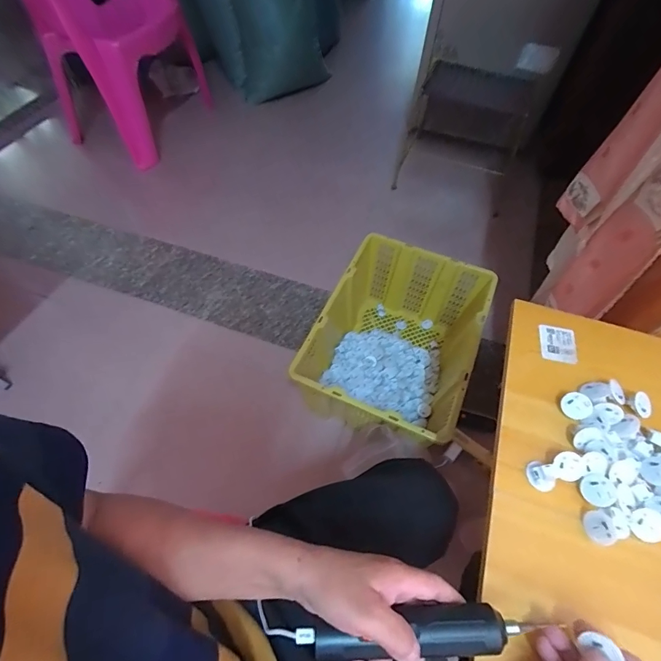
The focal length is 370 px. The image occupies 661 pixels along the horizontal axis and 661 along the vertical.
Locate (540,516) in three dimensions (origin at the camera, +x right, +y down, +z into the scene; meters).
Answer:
(0.237, 0.210, 0.419)

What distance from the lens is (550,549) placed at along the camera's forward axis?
402mm

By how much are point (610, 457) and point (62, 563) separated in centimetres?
52.9

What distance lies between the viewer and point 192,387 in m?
1.077

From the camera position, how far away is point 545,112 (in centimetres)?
144.4

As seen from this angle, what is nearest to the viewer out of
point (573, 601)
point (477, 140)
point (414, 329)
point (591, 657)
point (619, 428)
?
point (591, 657)

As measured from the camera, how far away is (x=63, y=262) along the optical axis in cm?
123.2

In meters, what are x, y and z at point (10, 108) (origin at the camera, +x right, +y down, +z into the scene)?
(-1.448, -1.004, 1.676)

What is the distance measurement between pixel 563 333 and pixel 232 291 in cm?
93.0

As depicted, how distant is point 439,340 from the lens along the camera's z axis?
1.112 metres

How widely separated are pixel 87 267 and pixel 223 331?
0.576 metres

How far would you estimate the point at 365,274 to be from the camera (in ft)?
3.658

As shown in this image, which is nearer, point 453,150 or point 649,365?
point 649,365

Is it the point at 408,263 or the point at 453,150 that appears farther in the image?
the point at 453,150

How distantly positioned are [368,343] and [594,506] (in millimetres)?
685

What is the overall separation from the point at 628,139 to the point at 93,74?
1.382 metres

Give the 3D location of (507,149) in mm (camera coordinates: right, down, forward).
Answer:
(772, -788, 1614)

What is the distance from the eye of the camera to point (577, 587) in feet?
1.249

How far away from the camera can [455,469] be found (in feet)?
2.890

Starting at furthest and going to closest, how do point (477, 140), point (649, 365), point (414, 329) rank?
point (477, 140), point (414, 329), point (649, 365)

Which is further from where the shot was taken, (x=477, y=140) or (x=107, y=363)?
(x=477, y=140)

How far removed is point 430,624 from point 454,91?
1.615 meters

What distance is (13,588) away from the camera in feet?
0.664
